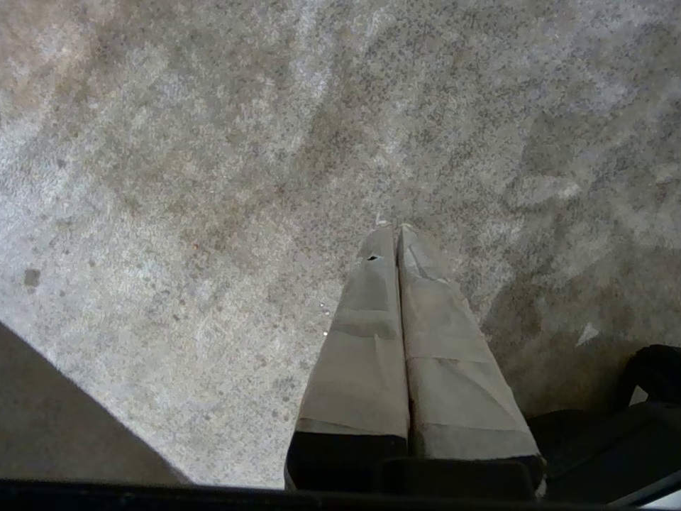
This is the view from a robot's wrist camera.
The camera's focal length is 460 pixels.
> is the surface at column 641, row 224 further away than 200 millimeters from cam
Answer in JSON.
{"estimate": true}
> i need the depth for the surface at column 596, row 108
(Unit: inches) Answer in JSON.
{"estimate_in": 17.9}
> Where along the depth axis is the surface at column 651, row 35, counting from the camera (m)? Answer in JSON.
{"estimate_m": 0.439}
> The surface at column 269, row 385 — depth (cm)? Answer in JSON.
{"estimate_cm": 53.4}
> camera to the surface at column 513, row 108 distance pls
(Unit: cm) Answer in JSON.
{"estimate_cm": 45.9}
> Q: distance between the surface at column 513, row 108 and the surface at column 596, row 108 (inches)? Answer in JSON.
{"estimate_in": 3.3}
